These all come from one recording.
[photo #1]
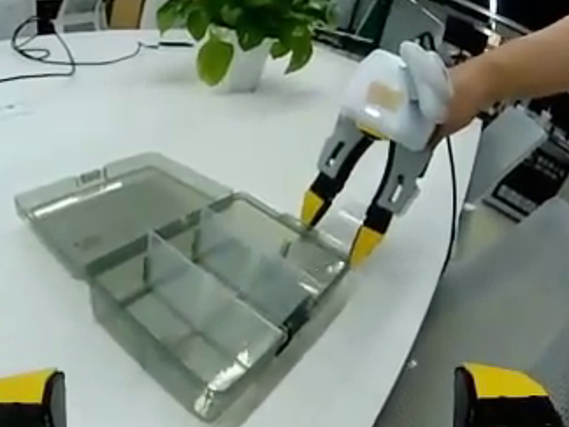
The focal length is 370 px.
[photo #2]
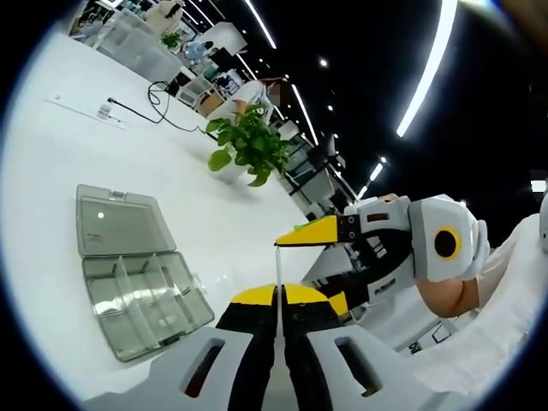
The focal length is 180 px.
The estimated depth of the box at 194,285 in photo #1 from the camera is 23.9 cm.
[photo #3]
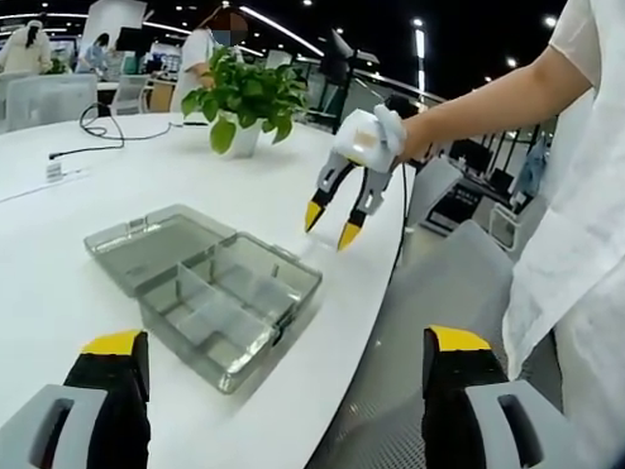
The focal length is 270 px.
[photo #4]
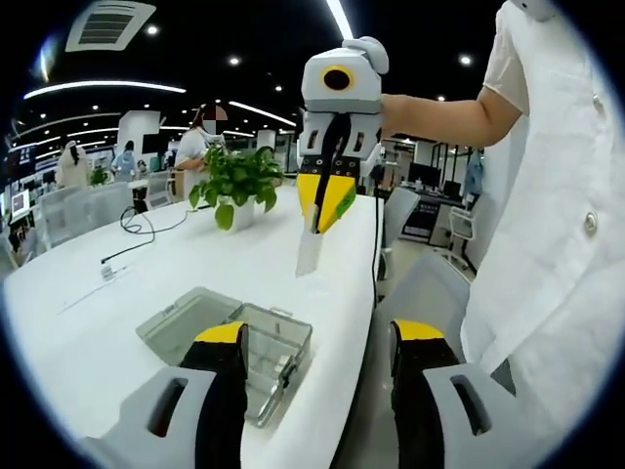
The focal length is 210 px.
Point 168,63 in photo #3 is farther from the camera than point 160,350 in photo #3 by 359.9 cm.
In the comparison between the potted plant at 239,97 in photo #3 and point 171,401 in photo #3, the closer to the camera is point 171,401 in photo #3.
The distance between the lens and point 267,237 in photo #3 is 41.8 cm.
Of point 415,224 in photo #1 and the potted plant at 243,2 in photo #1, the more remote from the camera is the potted plant at 243,2 in photo #1.
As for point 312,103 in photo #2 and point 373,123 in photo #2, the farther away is point 312,103 in photo #2.
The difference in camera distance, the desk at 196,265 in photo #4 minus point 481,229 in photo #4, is -149.3 cm.
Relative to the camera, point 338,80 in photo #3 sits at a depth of 191.5 cm.
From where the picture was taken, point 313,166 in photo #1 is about 53.4 cm away.
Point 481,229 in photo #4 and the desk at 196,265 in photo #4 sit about 277.8 cm from each other.
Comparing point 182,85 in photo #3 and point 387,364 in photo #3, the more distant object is point 182,85 in photo #3.
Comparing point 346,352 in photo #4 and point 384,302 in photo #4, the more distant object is point 384,302 in photo #4.
